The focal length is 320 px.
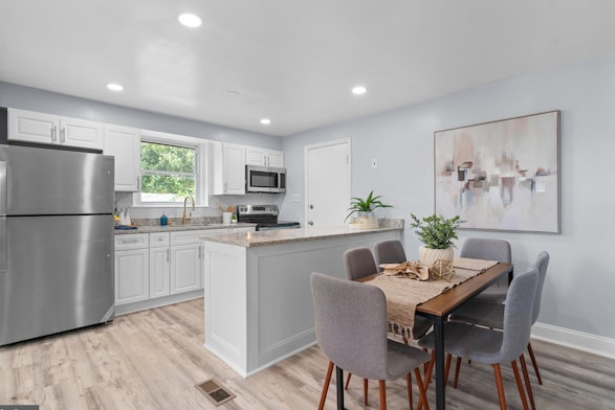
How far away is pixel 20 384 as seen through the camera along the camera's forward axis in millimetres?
2103

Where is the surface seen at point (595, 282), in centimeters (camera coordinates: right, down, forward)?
(233, 63, 267)

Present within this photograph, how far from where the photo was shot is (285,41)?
2357mm

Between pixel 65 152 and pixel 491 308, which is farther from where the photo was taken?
pixel 65 152

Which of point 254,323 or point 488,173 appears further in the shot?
point 488,173

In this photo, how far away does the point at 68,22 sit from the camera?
2.06 meters

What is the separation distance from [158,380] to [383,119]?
355cm

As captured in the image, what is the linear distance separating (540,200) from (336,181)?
2406 mm

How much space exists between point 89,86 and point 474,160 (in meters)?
3.88

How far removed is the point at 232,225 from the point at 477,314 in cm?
318

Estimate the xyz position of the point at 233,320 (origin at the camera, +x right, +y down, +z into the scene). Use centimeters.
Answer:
(-55, 86, 239)

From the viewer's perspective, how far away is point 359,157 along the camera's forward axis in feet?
14.2

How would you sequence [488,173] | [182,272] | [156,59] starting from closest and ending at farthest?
[156,59]
[488,173]
[182,272]

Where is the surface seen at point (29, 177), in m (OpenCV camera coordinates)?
(-2.37, -0.24, 2.72)

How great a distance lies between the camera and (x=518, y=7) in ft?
6.48

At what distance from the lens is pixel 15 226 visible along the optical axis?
2.65 m

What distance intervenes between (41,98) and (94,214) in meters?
1.37

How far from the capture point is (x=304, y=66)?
2783 mm

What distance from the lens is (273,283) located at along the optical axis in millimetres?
2407

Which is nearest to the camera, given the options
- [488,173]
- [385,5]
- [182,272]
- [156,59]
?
[385,5]

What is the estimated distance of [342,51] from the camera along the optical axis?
2521 mm

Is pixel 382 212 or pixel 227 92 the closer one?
pixel 227 92

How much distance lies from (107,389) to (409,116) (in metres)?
3.78
